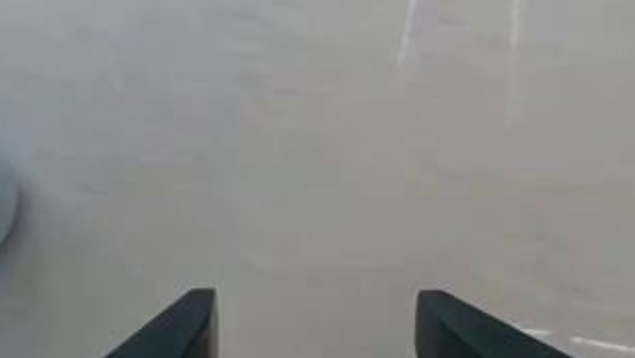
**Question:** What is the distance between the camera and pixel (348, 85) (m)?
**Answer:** Pixel (348, 85) sits 0.377 m from the camera.

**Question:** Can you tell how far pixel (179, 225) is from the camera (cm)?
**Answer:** The z-distance from the camera to pixel (179, 225) is 36.6 cm.

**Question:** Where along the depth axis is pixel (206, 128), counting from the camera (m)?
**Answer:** From the viewpoint of this photo, pixel (206, 128) is 0.383 m away.

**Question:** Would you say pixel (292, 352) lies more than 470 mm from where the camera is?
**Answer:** No.

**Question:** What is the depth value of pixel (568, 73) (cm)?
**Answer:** The estimated depth of pixel (568, 73) from the camera is 35.6 cm.

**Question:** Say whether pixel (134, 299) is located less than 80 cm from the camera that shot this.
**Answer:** Yes.

